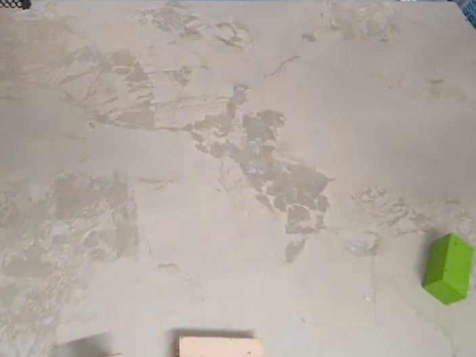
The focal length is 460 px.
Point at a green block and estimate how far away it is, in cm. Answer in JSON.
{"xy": [449, 251], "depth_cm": 48.5}
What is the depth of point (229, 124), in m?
0.52
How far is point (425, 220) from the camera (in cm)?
53.8
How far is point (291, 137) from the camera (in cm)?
54.0
